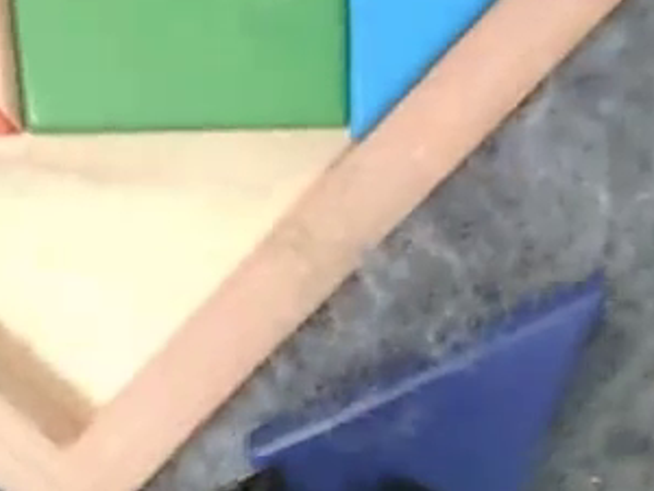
### How far off is the spot at (3, 99) from whoever took this picture?
A) 112 millimeters
B) 288 millimeters
C) 180 millimeters
D) 461 millimeters
A

### How far off is the spot at (419, 300) from whoever took this picture?
A) 127 millimeters
B) 180 millimeters
C) 364 millimeters
D) 256 millimeters
A

### How far off is the spot at (73, 300) from whoever took this picture?
A) 27 millimeters
B) 45 millimeters
C) 124 millimeters
D) 75 millimeters
C

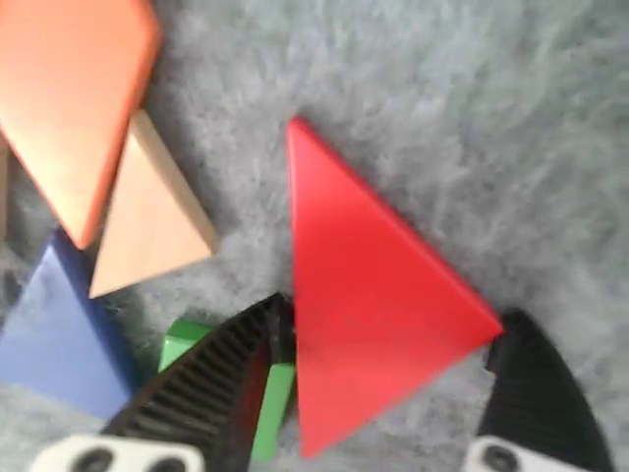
### How far off is the spot at (245, 302) from whoever took this picture?
A) 56 millimeters
B) 114 millimeters
C) 28 millimeters
D) 230 millimeters
B

### How far off is the spot at (476, 103) from whoever took this picture?
A) 179 millimeters
B) 86 millimeters
B

### How far off is the spot at (434, 220) from whoever took this picture?
A) 57 millimeters
B) 33 millimeters
C) 98 millimeters
C

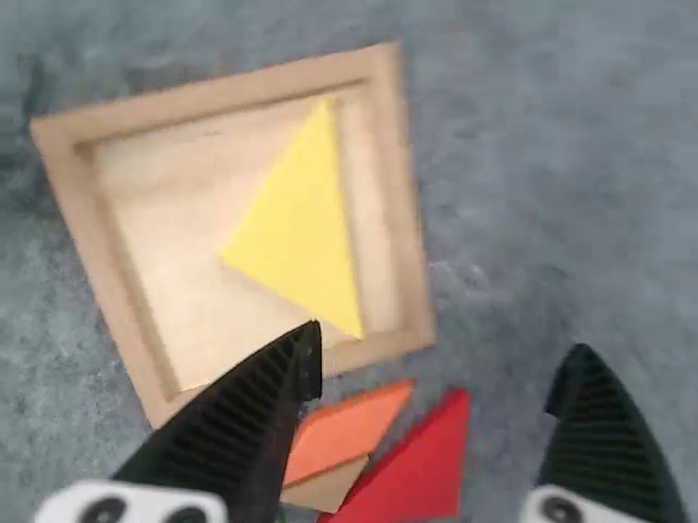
### How far off is the spot at (154, 313) from whoever took this picture?
A) 100 millimeters
B) 52 millimeters
C) 192 millimeters
D) 27 millimeters
C

### How far off is the spot at (460, 234) from whoever took this picture?
A) 424 millimeters
B) 199 millimeters
B

### How far off is the spot at (20, 83) from whoever took this picture?
A) 633 millimeters
B) 171 millimeters
C) 89 millimeters
D) 330 millimeters
B

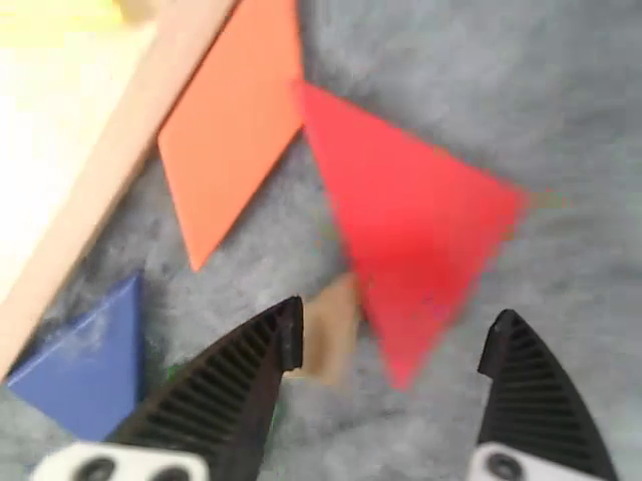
### How far off is the spot at (570, 242) from whoever took this picture?
A) 73 millimeters
B) 140 millimeters
B

### How far off is the spot at (528, 346) from whoever took this picture?
A) 102 millimeters
B) 56 millimeters
A

### How far off is the spot at (101, 56) from whoever took this picture?
A) 109 millimeters
B) 50 millimeters
C) 23 millimeters
A

